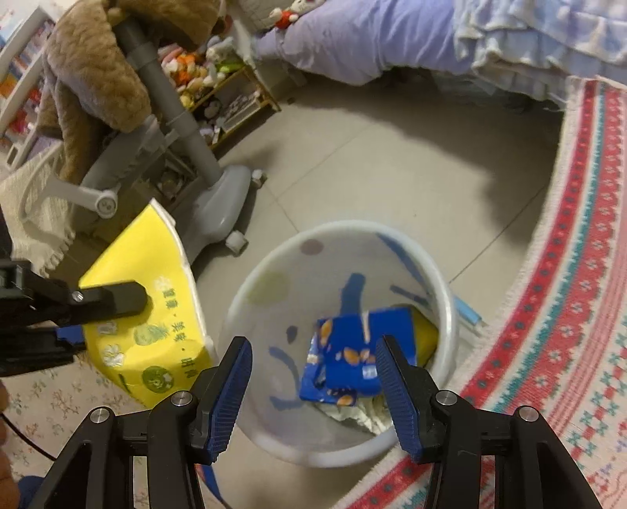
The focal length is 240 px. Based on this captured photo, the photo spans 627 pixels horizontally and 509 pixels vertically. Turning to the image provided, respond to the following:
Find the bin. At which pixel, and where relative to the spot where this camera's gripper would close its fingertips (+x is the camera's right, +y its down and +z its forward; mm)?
[438,274], offset (77, -29, 40)

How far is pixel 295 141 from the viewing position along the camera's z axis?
1.06m

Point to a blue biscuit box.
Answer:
[361,352]

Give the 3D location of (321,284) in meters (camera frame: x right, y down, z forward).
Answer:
(0.003, 0.022, 0.281)

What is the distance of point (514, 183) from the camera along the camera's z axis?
0.49 m

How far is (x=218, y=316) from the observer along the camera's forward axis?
735mm

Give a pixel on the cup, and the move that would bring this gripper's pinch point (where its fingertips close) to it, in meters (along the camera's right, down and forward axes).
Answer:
(149, 313), offset (-0.092, -0.009, 0.000)

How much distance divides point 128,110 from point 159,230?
545mm

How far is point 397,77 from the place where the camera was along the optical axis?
0.89 m

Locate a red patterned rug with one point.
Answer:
(568, 313)

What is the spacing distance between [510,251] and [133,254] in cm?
55.4

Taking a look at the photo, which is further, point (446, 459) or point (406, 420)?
point (406, 420)

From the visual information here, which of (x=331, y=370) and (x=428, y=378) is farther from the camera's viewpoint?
(x=331, y=370)

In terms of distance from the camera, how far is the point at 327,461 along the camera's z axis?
0.466 feet

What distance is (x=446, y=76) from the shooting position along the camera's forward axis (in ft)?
2.02

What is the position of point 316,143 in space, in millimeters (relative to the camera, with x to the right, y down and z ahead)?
(-5, -437, 966)

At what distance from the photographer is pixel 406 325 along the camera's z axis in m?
0.25

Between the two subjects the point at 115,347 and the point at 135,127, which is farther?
the point at 135,127

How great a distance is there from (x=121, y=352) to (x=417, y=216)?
1.928ft

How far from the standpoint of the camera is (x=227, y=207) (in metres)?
0.81

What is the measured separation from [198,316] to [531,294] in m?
0.18
